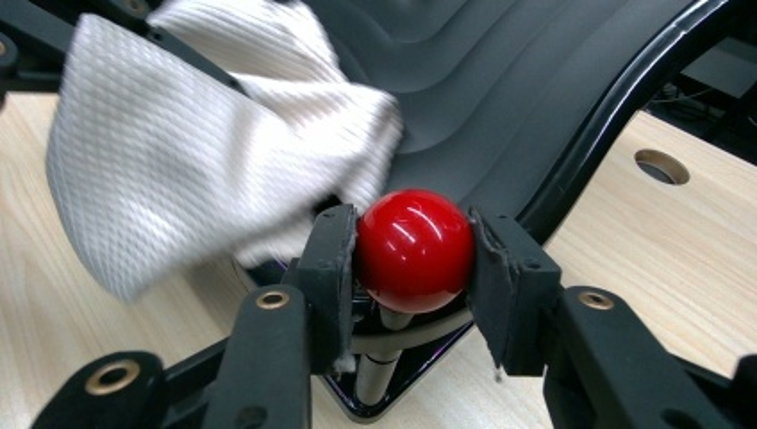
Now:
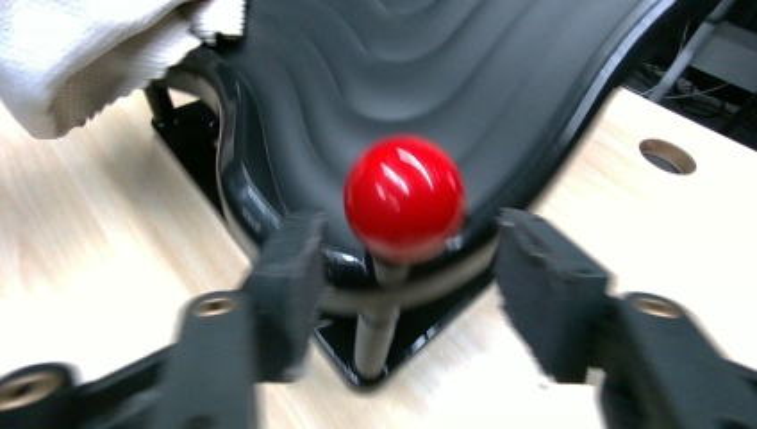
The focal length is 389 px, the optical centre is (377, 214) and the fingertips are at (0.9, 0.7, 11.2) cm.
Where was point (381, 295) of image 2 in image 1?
[385, 338]
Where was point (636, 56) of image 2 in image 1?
[654, 82]
